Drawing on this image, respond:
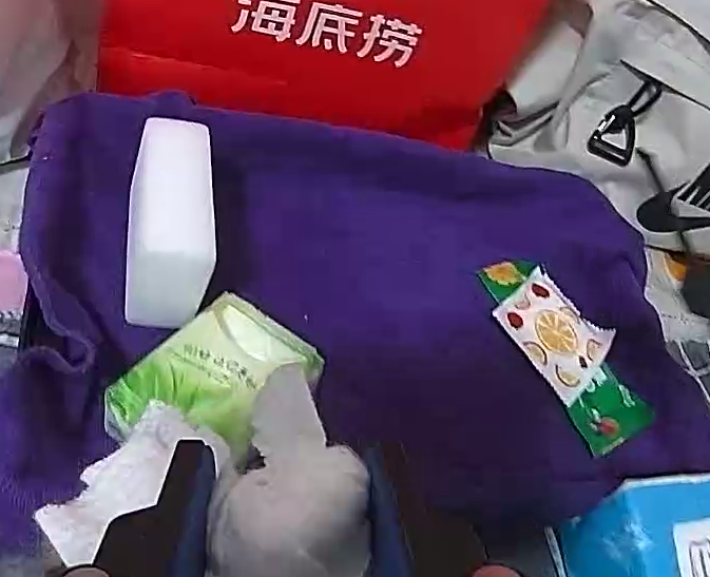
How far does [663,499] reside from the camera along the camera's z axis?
245mm

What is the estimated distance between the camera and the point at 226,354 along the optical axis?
0.241m

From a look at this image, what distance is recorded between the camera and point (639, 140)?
0.399 meters

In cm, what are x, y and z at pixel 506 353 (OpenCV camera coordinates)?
(8.1, 3.5, 34.0)

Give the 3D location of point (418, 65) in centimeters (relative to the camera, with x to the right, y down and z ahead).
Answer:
(3.6, -12.1, 33.9)

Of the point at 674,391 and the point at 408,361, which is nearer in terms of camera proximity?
the point at 408,361

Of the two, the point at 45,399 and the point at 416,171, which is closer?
the point at 45,399

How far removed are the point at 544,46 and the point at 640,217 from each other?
0.141 meters

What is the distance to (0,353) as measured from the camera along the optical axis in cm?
23.5

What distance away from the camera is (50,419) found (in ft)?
0.665

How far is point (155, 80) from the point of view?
0.325m

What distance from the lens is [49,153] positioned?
0.265 metres

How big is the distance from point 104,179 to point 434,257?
0.598 ft

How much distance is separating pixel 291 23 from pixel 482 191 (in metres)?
0.157

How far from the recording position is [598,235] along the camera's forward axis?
39.5 cm

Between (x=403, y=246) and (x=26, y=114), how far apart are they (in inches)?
8.42

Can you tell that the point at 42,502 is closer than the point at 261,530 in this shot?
No

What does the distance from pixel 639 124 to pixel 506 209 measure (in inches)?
4.40

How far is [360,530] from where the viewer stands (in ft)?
0.375

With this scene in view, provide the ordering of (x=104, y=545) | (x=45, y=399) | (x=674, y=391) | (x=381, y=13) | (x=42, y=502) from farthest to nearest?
1. (x=674, y=391)
2. (x=381, y=13)
3. (x=45, y=399)
4. (x=42, y=502)
5. (x=104, y=545)

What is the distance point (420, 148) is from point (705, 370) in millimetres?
253

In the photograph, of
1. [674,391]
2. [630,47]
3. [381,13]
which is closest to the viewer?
[381,13]

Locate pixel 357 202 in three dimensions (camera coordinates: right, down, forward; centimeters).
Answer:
(0.1, -4.9, 36.7)
